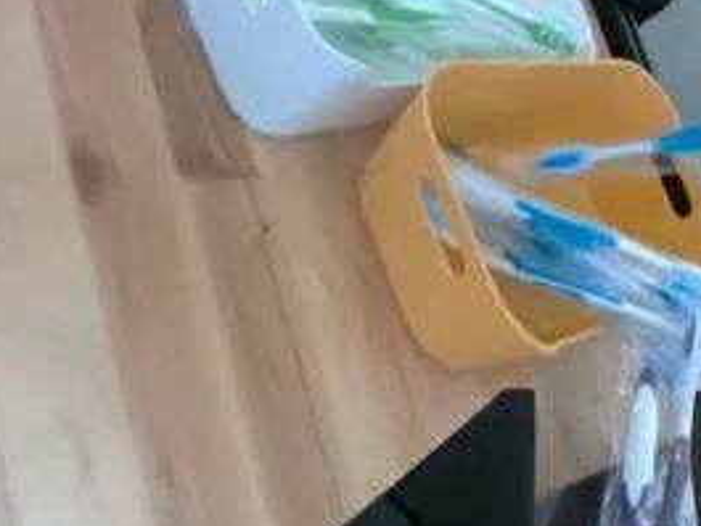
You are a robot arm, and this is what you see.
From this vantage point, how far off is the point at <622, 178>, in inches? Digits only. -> 20.5
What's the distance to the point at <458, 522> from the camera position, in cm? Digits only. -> 6.9
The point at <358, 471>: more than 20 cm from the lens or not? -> yes
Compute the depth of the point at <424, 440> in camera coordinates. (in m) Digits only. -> 0.411
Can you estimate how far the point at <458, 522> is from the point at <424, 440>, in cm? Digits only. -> 35.0
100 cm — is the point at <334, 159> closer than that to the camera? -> yes
